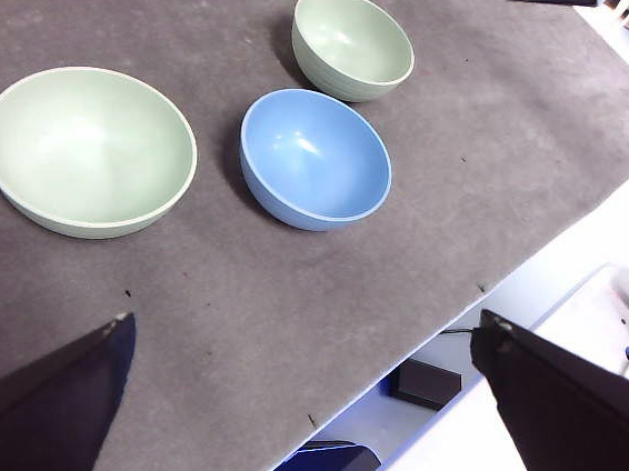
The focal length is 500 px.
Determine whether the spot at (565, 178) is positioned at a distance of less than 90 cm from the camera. yes
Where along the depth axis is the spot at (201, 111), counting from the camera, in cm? 47.2 cm
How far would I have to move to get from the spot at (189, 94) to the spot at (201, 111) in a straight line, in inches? 0.9 in
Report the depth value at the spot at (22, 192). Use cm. 34.9 cm
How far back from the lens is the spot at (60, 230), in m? 0.334 m
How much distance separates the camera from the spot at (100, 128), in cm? 40.2 cm
